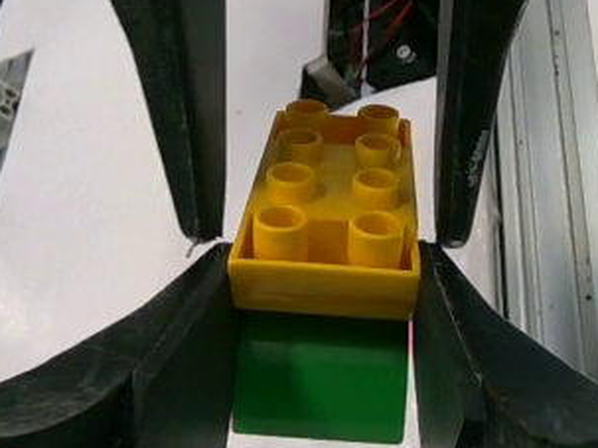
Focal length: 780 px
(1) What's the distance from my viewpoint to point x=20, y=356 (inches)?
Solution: About 25.4 inches
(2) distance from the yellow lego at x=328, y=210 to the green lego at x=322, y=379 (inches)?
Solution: About 1.2 inches
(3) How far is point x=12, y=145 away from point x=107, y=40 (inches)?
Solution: About 5.5 inches
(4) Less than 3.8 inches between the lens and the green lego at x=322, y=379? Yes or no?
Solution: No
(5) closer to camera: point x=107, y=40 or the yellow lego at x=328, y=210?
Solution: The yellow lego at x=328, y=210
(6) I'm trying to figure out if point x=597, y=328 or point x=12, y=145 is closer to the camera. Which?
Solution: Point x=597, y=328
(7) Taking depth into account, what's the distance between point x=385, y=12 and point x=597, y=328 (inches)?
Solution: About 10.6 inches
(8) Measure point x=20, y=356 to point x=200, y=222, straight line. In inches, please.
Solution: About 21.6 inches
